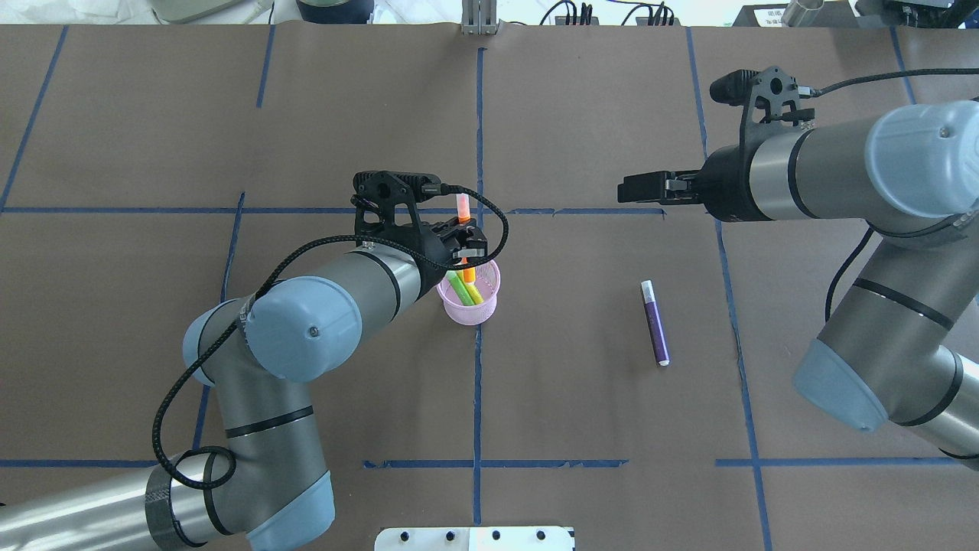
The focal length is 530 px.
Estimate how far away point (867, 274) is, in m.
0.440
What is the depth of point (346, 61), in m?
1.011
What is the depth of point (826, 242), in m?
0.886
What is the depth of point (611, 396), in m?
0.791
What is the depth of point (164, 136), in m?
0.940
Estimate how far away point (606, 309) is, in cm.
83.9
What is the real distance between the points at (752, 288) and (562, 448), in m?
0.400
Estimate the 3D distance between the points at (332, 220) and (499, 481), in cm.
49.0
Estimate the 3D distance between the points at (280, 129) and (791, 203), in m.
0.825
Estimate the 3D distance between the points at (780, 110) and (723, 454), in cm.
49.7
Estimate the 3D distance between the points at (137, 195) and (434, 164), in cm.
50.0
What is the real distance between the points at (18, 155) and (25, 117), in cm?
7.5
